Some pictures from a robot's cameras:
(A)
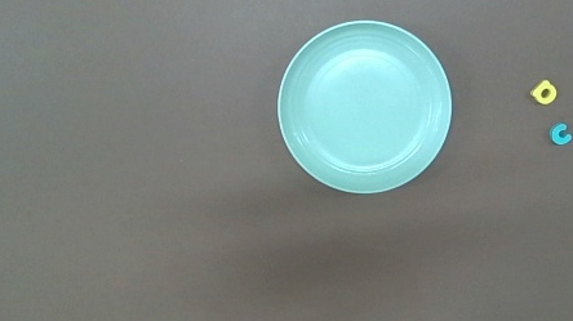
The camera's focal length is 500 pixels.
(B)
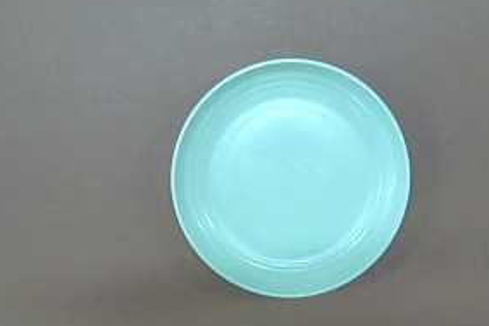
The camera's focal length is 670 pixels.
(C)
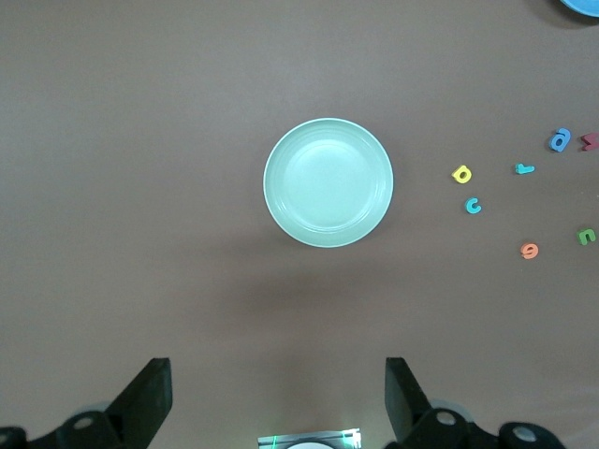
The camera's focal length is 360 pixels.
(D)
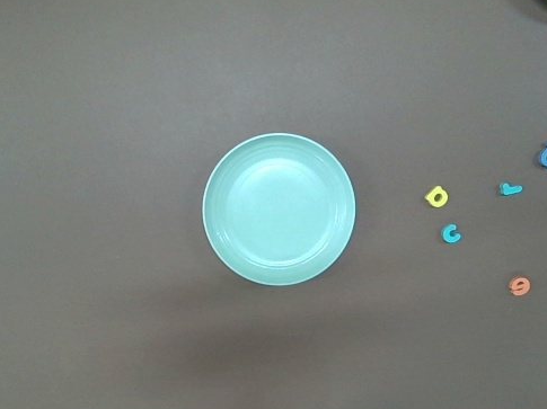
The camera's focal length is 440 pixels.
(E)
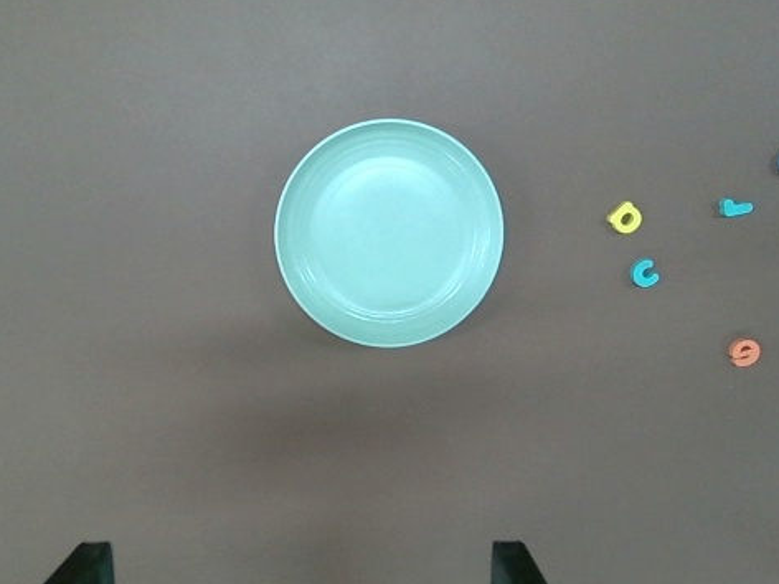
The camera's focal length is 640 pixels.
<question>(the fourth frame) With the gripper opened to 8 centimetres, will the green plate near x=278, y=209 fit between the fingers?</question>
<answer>No</answer>
